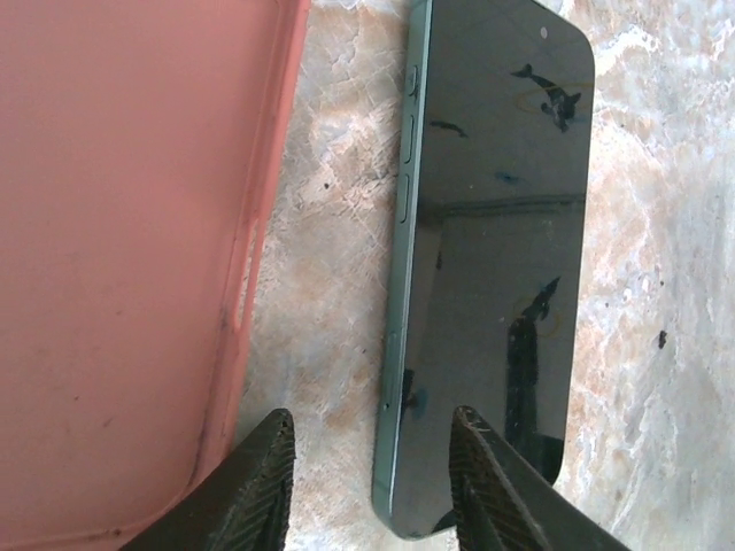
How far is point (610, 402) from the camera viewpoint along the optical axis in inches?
6.99

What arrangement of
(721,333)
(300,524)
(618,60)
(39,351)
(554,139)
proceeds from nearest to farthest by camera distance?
(39,351) < (300,524) < (554,139) < (618,60) < (721,333)

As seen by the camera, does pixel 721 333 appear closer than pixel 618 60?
No

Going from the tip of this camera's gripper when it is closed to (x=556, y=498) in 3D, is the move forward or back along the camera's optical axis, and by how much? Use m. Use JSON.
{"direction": "back", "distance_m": 0.036}

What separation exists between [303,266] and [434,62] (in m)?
0.06

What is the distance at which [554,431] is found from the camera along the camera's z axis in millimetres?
142

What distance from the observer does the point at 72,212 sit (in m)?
0.07

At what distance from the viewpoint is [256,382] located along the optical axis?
0.10 m

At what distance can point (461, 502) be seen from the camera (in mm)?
85

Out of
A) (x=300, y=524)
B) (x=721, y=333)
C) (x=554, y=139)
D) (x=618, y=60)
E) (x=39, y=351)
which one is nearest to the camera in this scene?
(x=39, y=351)

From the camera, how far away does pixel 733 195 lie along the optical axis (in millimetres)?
246

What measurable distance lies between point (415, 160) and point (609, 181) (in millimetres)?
105

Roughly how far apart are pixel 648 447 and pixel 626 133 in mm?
136

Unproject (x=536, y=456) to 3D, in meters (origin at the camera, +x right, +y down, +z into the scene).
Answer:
(0.053, 0.055, 0.138)

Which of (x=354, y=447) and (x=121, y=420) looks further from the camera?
(x=354, y=447)

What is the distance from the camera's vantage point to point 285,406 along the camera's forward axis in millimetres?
99

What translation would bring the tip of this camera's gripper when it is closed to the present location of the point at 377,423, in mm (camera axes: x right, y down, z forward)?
(1, 4, 17)

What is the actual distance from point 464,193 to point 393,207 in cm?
1.9

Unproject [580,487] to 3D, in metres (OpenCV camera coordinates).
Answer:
(0.081, 0.079, 0.168)

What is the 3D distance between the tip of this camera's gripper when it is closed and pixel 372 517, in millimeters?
32

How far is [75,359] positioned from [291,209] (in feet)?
0.16

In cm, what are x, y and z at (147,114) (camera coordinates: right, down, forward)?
(-4.0, -3.0, 8.1)

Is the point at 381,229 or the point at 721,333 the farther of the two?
the point at 721,333

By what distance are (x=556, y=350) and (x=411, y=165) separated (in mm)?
78

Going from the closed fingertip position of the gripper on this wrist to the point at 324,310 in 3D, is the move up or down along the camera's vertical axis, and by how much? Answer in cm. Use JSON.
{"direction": "up", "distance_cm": 2.5}

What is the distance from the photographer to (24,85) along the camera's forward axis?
7.1 cm

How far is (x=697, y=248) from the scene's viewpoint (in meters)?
0.22
